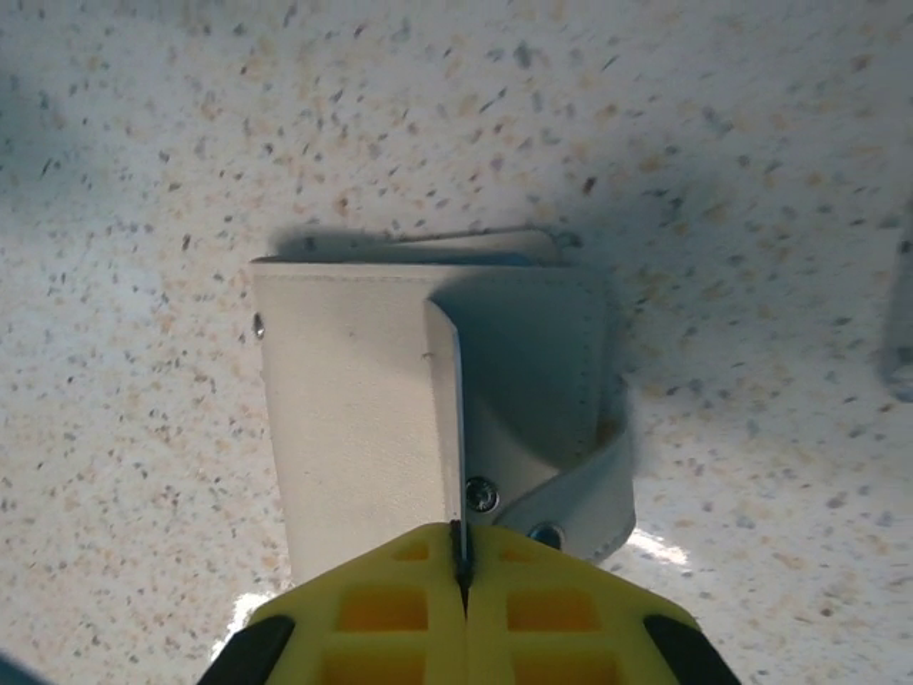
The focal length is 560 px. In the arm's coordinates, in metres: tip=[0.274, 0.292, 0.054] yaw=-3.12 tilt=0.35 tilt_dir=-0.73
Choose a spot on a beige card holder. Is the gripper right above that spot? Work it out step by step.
Beige card holder: at (347, 374)
Spot straight below the gripper: (503, 474)
Error right in the picture ≈ -0.038 m
Error up in the picture ≈ 0.020 m
Picture right, in the arm's axes = (cos(yaw), sin(yaw)) = (cos(-3.12), sin(-3.12)) = (-1.000, -0.022)
Picture up, in the arm's axes = (-sin(yaw), cos(yaw)) = (0.022, -1.000)
Move = error right × picture right + error up × picture up = -0.038 × (-1.000, -0.022) + 0.020 × (0.022, -1.000) = (0.038, -0.019) m
Goal = tip + move = (0.274, 0.292) + (0.038, -0.019) = (0.312, 0.273) m
Distance to move = √(0.038² + (-0.019)²) = 0.042 m
Lined up (within 0.02 m)? 0.042 ≥ 0.02, so no
